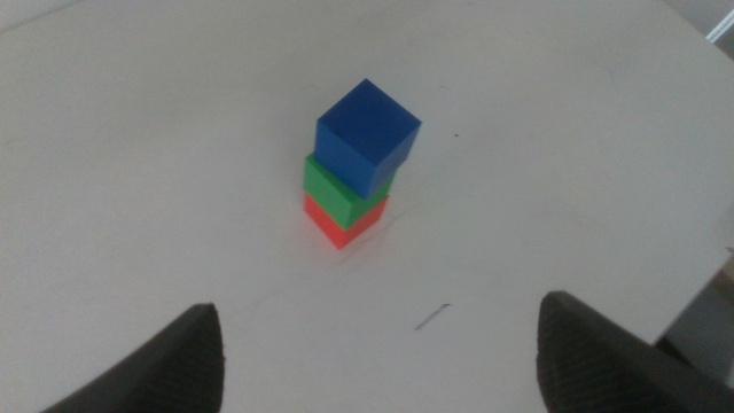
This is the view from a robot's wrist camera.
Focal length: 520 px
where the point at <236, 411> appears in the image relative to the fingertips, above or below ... below
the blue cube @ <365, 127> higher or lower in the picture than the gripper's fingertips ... higher
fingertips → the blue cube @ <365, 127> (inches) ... 9.5
